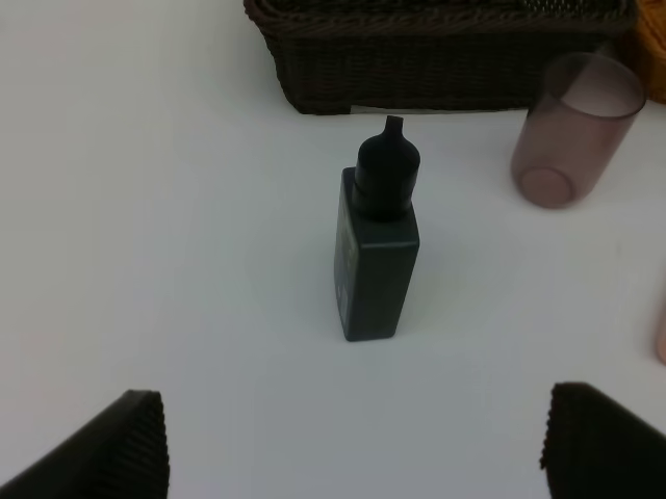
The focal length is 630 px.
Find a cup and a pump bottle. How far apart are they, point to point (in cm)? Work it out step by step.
Cup: at (574, 129), depth ≈ 42.7 cm
Pump bottle: at (377, 242), depth ≈ 33.0 cm
Offset in the image plane ≈ 15.8 cm
Depth offset = 42.7 − 33.0 = 9.7 cm
Total distance = √(offset in the image plane² + depth offset²) = √(15.8² + 9.7²) = 18.5 cm
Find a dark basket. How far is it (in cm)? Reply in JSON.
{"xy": [437, 47], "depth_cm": 48.1}
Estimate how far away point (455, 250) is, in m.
0.47
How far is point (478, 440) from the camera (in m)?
0.38
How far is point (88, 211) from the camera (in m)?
0.47
